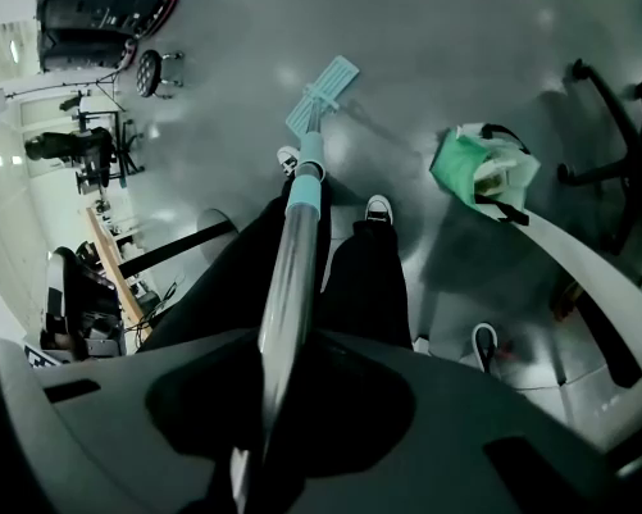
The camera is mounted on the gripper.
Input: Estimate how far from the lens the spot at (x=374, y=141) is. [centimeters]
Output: Estimated at 64.7 centimeters.
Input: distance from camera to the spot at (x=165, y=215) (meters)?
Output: It's about 1.555 meters away.
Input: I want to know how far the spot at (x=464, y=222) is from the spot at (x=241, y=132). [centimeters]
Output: roughly 108.6 centimeters
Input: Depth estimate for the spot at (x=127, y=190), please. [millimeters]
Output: Maybe 1858 millimeters.
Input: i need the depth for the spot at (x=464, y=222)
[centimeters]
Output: Roughly 64.6 centimeters.
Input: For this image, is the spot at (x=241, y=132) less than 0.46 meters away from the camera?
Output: No
